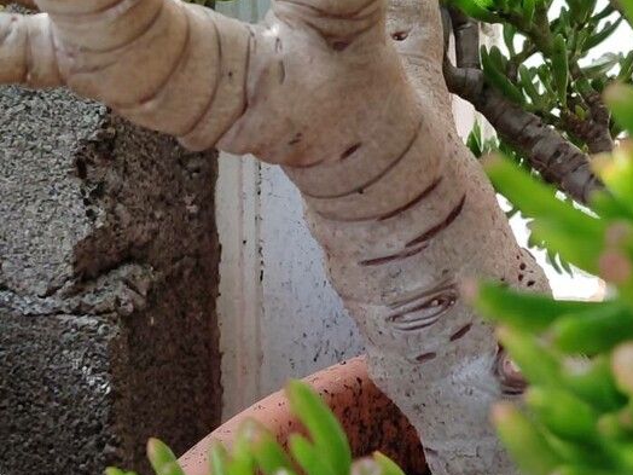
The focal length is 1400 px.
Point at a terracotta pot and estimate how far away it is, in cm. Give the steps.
Pixel: (346, 405)
Opposite edges: (179, 461), (401, 412)
Apparent span = sqrt((401 - 179)**2 + (461 - 412)**2) = 227 px
True span ~ 14.4 cm
Depth = focal length * true span / apparent span = 1400 * 14.4 / 227 = 88.8 cm
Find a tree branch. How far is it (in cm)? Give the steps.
Pixel: (527, 134)
Opposite edges: (445, 64), (593, 192)
Apparent span = sqrt((593 - 445)**2 + (192 - 64)**2) = 196 px
True span ~ 11.7 cm
Depth = focal length * true span / apparent span = 1400 * 11.7 / 196 = 83.6 cm
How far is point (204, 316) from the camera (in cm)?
117.0
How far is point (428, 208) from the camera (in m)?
0.659
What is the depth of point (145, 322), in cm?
106.3
